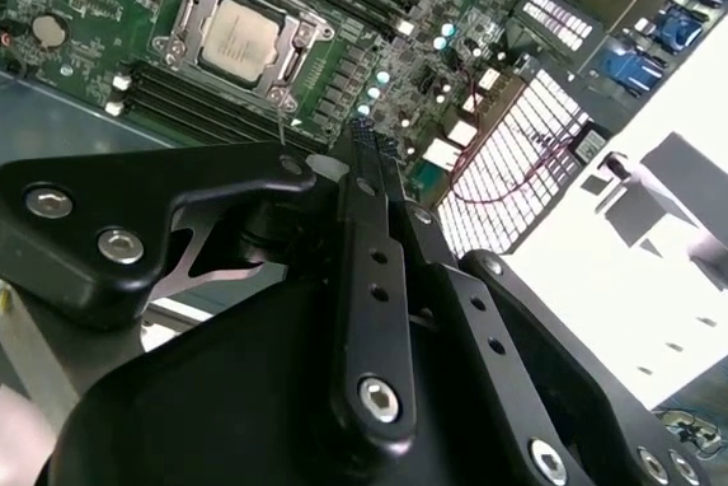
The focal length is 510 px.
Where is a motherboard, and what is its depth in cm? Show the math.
Location: (208, 12)
Edges: (10, 31), (502, 31)
Apparent size = 502 - 10 = 492 px
True size ≈ 31.5 cm
Depth = focal length · true size / apparent size = 510 · 31.5 / 492 = 32.7 cm
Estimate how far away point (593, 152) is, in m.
0.199
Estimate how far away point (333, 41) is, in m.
0.322
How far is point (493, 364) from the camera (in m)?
0.077
